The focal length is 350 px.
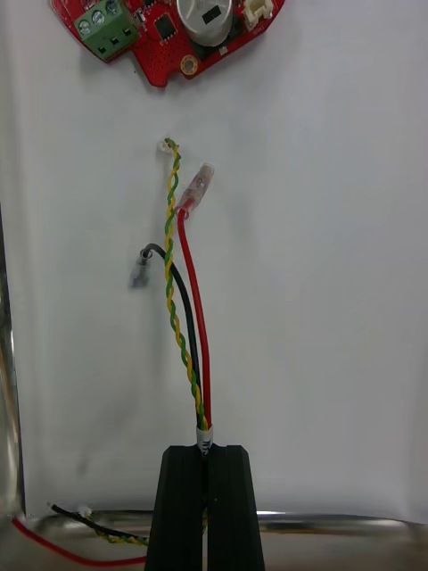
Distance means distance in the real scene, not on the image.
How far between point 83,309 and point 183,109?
8.9 cm

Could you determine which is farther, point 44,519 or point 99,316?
point 44,519

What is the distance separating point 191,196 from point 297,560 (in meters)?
0.180

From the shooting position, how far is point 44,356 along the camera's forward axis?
0.510 ft

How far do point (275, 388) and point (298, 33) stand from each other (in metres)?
0.143

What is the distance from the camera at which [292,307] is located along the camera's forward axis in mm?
153

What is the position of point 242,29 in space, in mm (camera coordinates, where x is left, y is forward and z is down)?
(-12, 111, -81)

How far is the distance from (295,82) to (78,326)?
0.129 meters

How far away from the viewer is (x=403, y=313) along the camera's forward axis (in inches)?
6.14

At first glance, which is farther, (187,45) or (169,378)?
(169,378)

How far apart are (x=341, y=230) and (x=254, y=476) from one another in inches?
5.11

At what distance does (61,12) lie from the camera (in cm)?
11.6

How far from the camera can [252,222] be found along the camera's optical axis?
0.463 feet

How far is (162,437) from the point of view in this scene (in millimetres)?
170

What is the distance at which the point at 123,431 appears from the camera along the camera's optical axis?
16.9 cm

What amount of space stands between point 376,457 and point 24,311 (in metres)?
0.184

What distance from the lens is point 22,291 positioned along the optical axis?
0.147 metres

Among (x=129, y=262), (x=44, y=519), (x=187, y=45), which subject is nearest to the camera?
(x=187, y=45)

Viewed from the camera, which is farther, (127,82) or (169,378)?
(169,378)

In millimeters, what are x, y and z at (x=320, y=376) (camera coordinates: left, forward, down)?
(-53, 164, 42)

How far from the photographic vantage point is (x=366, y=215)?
14.2 centimetres

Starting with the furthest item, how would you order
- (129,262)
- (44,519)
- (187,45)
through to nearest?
(44,519) → (129,262) → (187,45)

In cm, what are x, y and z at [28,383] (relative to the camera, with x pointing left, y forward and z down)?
(8.1, 15.9, 4.5)
